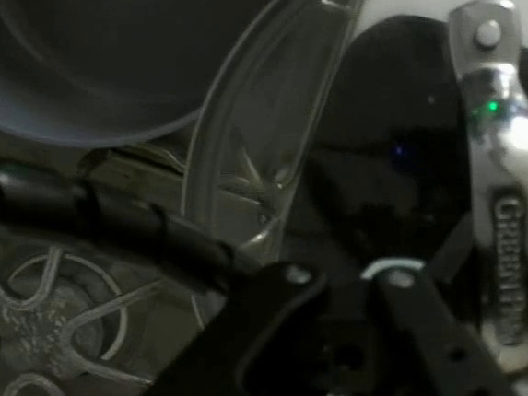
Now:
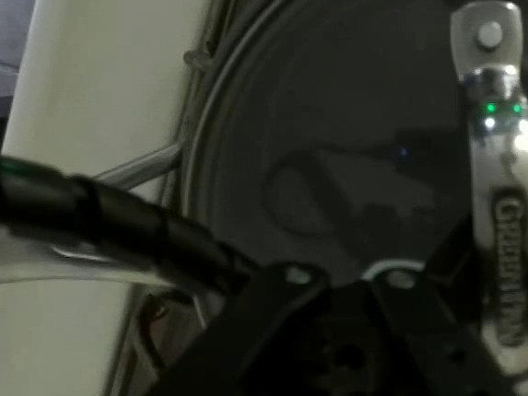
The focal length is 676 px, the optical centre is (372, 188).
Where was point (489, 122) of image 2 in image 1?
moved
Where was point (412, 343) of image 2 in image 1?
on the gripper
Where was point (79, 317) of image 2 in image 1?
out of view
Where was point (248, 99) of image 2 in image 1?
moved
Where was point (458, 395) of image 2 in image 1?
on the gripper
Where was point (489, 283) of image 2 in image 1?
on the gripper
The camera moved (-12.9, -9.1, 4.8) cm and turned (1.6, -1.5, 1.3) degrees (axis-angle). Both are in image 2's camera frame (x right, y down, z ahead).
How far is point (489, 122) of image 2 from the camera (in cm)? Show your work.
Same point in image 1: it moved, so can't triangulate
Depth ≈ 14.6 cm
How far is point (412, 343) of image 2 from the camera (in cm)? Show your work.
Same point in image 1: it moves with the camera, so can't triangulate
Depth ≈ 10.3 cm
